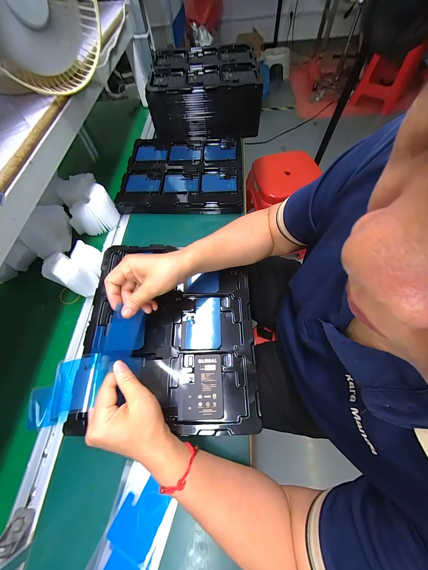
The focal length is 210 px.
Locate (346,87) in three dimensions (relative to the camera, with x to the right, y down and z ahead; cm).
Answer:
(53.2, -79.3, 84.6)

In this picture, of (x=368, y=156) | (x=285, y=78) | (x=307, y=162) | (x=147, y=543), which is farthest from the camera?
(x=285, y=78)

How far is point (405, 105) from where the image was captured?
1.59 metres

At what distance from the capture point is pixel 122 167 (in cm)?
104.3

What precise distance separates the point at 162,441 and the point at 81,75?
0.60 m

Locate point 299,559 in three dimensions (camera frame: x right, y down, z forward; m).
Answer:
(0.094, 0.303, 0.232)

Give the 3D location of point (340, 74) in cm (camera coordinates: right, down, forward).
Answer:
(96.6, -160.1, 160.3)

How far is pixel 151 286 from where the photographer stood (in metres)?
0.29

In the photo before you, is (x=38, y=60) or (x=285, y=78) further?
(x=285, y=78)

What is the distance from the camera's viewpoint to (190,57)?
62.8 centimetres

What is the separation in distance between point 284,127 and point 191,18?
1051 mm

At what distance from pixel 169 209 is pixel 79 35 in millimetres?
312

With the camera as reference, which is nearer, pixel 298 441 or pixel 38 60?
pixel 38 60

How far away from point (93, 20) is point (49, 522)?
788 millimetres

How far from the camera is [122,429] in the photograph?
0.23 meters

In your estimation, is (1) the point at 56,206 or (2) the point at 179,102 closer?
(1) the point at 56,206

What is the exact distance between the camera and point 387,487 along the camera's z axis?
0.17 meters

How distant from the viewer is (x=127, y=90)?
71.3 cm

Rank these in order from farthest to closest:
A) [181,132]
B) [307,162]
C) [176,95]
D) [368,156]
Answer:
[307,162] > [181,132] > [176,95] > [368,156]

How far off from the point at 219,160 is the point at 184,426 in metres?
0.62

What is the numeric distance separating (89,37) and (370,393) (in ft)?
2.12

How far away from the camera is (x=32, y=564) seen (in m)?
0.28

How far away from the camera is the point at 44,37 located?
0.32 meters
